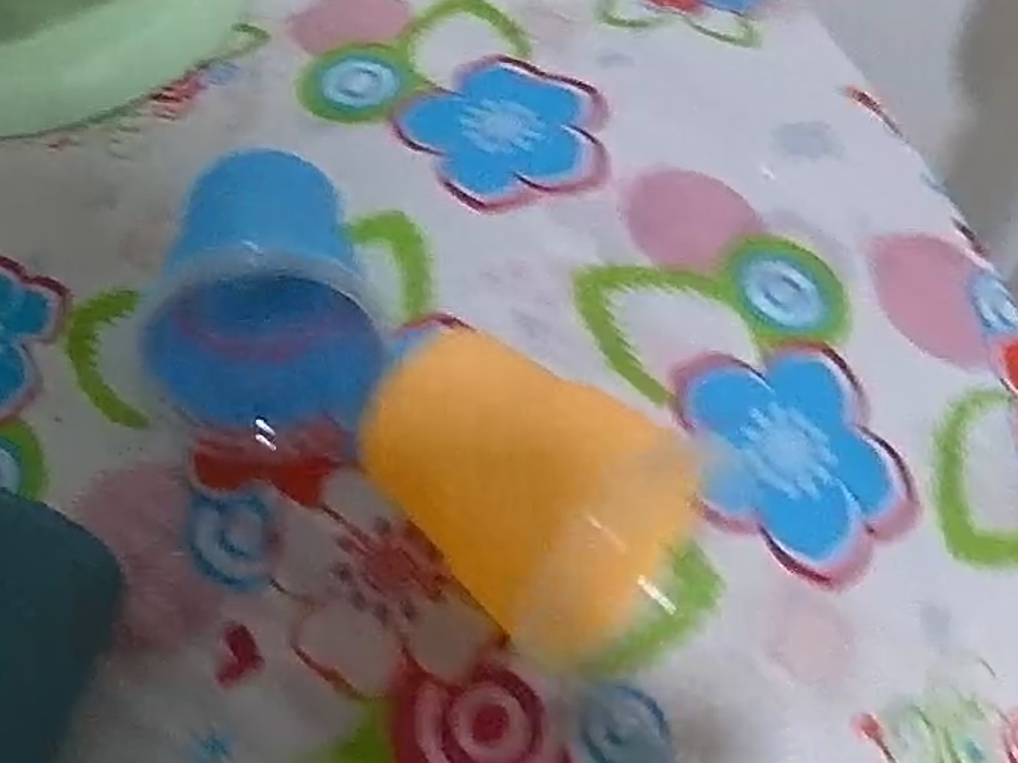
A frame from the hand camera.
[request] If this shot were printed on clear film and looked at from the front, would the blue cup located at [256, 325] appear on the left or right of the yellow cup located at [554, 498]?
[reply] left
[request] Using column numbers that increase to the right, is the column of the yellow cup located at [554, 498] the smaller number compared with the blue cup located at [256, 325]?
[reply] no
